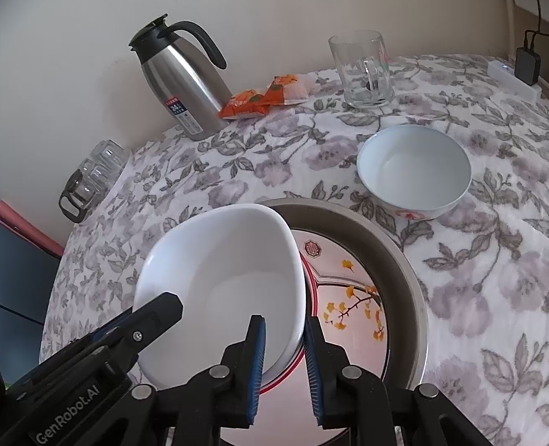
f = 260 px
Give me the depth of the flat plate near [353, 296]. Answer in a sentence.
It's about 18.1 cm away.
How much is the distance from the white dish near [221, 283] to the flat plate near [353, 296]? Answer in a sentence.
That's roughly 10.1 cm.
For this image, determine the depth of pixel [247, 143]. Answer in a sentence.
It's about 40.5 cm away.
